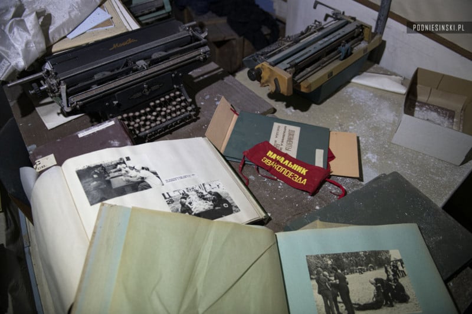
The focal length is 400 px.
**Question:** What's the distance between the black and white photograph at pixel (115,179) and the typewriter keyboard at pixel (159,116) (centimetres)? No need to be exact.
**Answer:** 30 centimetres.

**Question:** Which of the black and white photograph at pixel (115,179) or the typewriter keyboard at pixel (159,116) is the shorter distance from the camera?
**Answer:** The black and white photograph.

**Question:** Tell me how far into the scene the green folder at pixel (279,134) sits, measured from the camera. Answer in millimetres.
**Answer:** 1052 millimetres.

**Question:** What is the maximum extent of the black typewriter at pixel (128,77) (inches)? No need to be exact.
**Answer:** 21 inches.

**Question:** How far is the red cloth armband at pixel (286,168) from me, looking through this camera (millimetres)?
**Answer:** 973 millimetres.

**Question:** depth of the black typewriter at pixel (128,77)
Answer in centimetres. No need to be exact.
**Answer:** 102 centimetres.

